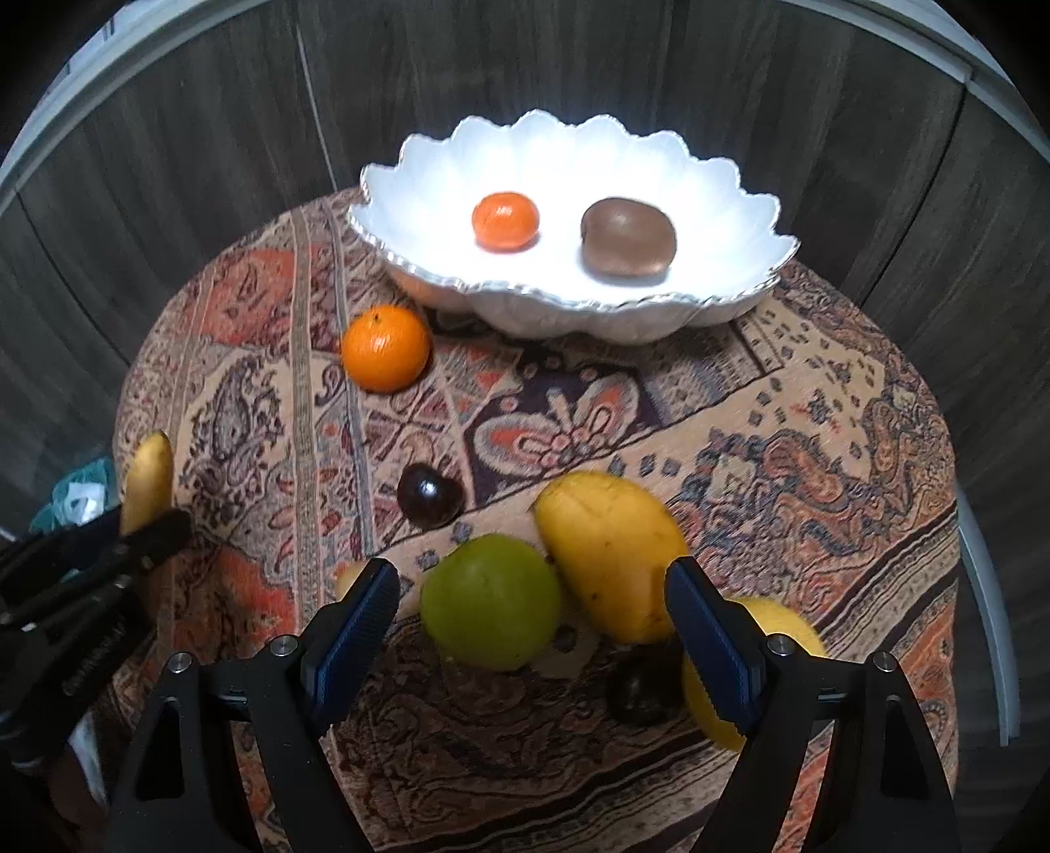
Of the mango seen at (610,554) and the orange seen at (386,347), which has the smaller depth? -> It looks like the mango is nearer.
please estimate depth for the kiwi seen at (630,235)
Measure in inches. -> The camera is 8.2 in from the kiwi seen at (630,235).
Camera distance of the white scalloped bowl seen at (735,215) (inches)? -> It's roughly 9.2 in from the lens.
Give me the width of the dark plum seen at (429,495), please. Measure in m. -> Looks like 0.028 m.
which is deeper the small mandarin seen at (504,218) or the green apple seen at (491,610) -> The small mandarin, by depth.
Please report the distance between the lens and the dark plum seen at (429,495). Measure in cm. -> About 15.9 cm from the camera.
